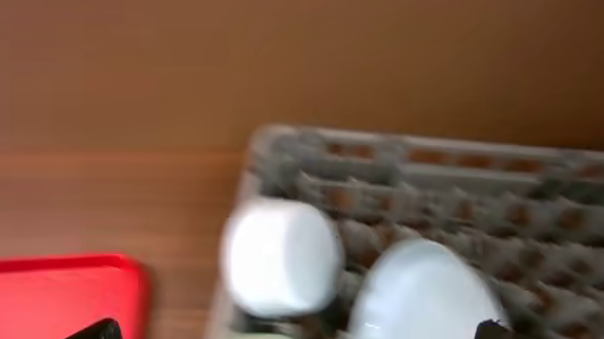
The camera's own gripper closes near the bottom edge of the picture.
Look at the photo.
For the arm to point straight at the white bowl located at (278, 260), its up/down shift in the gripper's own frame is 9.4 centimeters down.
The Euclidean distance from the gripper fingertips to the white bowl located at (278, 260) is 20.4 centimeters.
